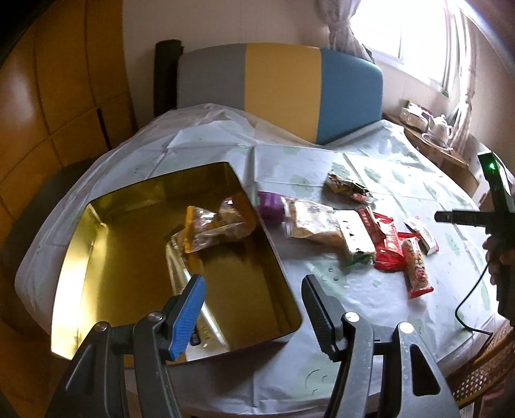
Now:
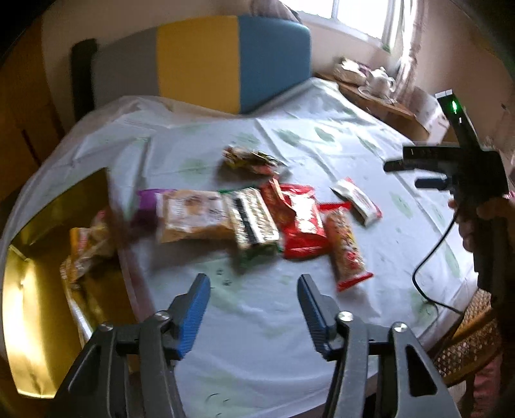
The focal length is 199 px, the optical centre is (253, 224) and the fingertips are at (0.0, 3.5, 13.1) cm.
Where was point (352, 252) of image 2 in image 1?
[421, 270]
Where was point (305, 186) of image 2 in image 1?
[387, 216]
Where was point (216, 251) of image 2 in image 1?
[327, 253]
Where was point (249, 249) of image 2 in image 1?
[356, 255]
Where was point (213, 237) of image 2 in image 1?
[326, 242]
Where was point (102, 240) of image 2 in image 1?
[233, 223]
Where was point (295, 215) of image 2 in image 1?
[385, 237]
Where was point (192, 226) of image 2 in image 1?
[316, 229]
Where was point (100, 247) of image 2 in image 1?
[231, 228]
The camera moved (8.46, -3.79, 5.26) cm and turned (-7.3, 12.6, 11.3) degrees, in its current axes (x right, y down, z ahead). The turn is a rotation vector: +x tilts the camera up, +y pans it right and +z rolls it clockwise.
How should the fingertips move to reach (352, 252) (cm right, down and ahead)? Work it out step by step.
Match in image 1: (421, 270)
Lens distortion: large, but it has little effect on this depth
Corrected for the turn = (421, 270) rotated by (7.3, -12.6, -11.3) degrees = (358, 215)
Shift in y = 215 - 252 = -37 px
Pixels from centre = 215 - 224 = -9 px
Depth = (focal length * move down - pixels from centre * move ahead) / shift = (199 * (-3.79) - (-9) * 5.26) / (-37) = (-754.21 - (-47.34)) / (-37) = -706.87 / (-37) = 19.1 cm
Right of the camera ≈ 10.6 cm
Down from the camera ≈ 3.0 cm
From the fingertips = (right, down, depth) - fingertips = (10.6, 3.0, 19.1) - (0.0, 3.5, 13.1) = (10.6, -0.5, 6.0) cm
Would closing now pinch that exact spot? no
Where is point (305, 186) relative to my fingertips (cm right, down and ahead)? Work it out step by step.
Match in image 1: (387, 216)
Lens distortion: too large to triangulate
Estimated depth ≈ 27.7 cm
Right of the camera ≈ 7.6 cm
Down from the camera ≈ -5.6 cm
From the fingertips = (right, down, depth) - fingertips = (7.6, -5.6, 27.7) - (0.0, 3.5, 13.1) = (7.6, -9.1, 14.6) cm
Would closing now pinch that exact spot? no
